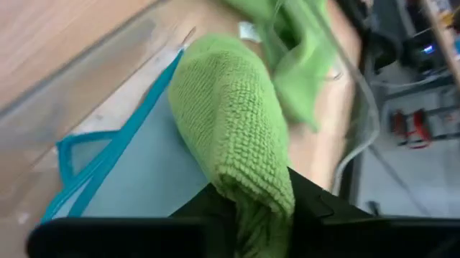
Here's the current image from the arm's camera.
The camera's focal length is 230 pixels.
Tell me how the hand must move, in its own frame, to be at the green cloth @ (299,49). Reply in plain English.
The gripper should go 2.6 inches right, 2.0 inches up and 7.2 inches forward.

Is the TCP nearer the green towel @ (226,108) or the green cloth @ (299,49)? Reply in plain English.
The closer one is the green towel.

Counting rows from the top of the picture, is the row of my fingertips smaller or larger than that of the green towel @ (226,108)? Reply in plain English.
The row number is larger for the fingertips.

